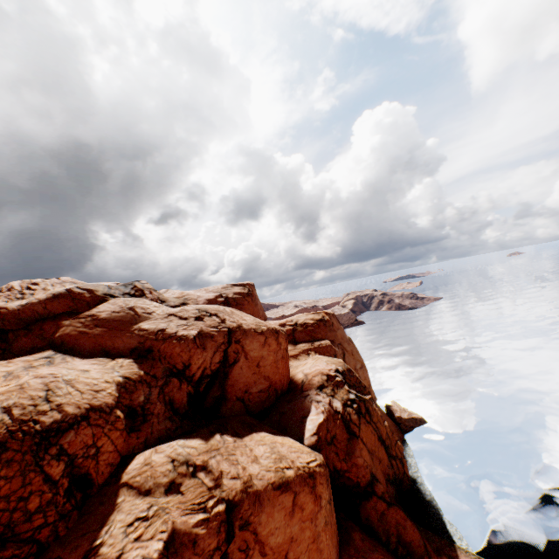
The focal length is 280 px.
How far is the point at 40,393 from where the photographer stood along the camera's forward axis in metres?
16.5

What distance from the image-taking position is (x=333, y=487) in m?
25.4

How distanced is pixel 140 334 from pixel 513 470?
44.2m

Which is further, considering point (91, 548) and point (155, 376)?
point (155, 376)

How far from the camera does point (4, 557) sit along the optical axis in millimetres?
12438

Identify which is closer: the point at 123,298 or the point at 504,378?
the point at 123,298

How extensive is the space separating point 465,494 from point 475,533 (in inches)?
183

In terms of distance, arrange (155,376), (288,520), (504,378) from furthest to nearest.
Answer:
1. (504,378)
2. (155,376)
3. (288,520)

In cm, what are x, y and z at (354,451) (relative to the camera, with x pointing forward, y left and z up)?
(2622, -701, -1610)

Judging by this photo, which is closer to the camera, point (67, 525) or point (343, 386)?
point (67, 525)

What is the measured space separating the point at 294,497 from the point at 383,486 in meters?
12.3

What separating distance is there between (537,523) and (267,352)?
29951mm

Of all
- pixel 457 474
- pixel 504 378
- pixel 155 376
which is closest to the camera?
pixel 155 376

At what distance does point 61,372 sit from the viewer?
18.9m

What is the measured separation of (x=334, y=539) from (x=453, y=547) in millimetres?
12548

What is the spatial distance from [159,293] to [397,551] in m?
33.8

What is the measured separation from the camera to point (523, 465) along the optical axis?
108ft

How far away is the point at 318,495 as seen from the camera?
1970 cm

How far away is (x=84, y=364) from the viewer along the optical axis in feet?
73.4

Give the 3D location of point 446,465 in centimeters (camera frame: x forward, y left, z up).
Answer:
(3531, -2113, -2356)

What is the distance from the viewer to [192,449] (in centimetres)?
1908

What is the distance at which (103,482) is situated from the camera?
55.4 feet

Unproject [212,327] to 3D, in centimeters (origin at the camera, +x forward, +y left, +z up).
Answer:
(2933, 701, -509)
